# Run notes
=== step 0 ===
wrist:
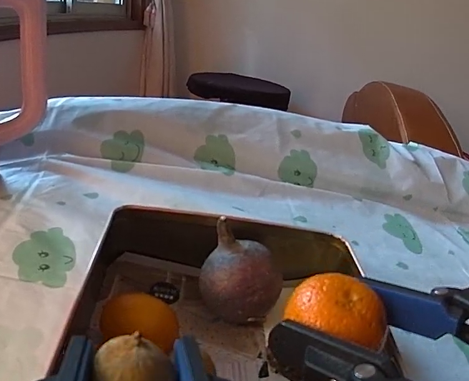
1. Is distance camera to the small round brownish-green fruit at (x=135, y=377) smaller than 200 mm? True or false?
true
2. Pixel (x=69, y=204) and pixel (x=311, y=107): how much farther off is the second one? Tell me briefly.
2251 mm farther.
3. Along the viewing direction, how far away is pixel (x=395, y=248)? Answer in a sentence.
That's 343 mm.
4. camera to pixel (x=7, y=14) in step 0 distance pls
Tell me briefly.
Maybe 1145 mm.
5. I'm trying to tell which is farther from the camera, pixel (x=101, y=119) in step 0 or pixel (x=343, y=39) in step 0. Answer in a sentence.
It would be pixel (x=343, y=39) in step 0.
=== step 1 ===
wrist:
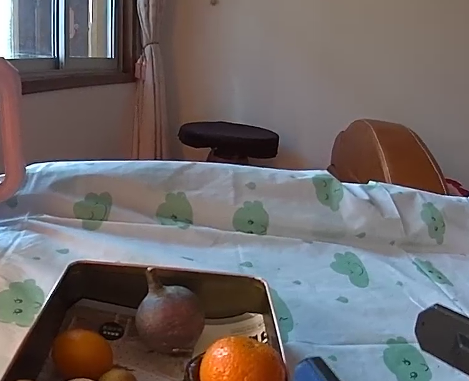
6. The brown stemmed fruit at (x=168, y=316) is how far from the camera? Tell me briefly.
About 230 mm.
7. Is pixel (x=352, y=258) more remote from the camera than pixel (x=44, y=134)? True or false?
false
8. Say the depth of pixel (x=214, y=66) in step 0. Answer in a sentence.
That's 2543 mm.
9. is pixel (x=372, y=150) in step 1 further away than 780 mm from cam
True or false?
true
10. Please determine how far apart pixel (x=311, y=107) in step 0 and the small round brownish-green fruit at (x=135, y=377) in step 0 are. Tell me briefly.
Approximately 2596 mm.
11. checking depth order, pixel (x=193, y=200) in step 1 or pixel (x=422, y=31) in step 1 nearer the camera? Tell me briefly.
Pixel (x=193, y=200) in step 1.
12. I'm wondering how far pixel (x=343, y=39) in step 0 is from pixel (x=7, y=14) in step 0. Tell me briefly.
Just about 1977 mm.
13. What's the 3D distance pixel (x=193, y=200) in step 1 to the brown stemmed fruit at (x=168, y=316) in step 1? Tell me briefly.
Roughly 237 mm in a straight line.
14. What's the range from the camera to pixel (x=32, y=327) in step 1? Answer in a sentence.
I'd estimate 183 mm.
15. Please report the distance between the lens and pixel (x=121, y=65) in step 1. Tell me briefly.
About 2234 mm from the camera.
